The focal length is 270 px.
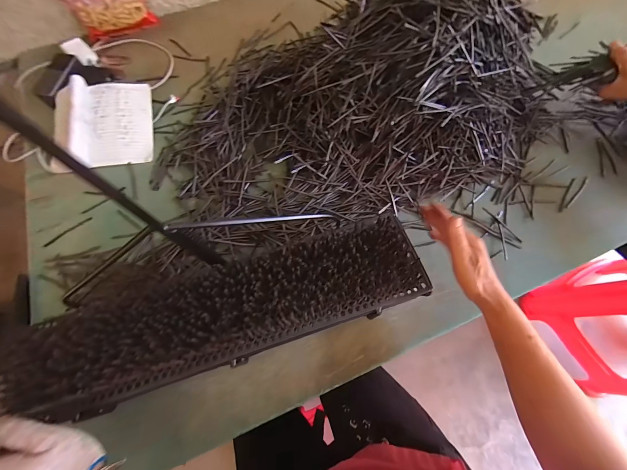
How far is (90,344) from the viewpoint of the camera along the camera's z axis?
13.87 inches

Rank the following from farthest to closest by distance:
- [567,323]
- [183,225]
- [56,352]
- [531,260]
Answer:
[567,323], [531,260], [56,352], [183,225]

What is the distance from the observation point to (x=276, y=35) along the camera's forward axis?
74.6 centimetres

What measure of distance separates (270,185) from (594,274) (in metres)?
1.27

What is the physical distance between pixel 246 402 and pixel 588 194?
2.524ft

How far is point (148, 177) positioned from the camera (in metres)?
0.59

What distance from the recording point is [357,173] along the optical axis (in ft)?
1.79

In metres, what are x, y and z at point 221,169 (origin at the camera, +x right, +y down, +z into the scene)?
(-0.195, -0.140, 0.569)

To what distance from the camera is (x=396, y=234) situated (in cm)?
40.6

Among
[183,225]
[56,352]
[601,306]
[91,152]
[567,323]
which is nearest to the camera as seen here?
[183,225]

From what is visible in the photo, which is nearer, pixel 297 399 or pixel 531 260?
pixel 297 399

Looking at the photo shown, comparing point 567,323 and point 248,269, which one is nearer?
point 248,269

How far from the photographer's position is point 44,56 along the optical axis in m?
0.73

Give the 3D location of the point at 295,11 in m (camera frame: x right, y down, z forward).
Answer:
(-0.053, -0.647, 0.772)

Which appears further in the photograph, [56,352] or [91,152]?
[91,152]

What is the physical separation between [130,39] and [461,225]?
3.220 feet

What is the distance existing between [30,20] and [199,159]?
67.7cm

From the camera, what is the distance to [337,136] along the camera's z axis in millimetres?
538

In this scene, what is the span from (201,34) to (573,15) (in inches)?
42.36

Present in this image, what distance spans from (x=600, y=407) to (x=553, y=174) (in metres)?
1.02

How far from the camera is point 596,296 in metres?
0.82

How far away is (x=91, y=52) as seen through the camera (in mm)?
710

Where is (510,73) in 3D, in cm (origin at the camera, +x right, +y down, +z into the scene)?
(39.4, -32.4, 53.4)
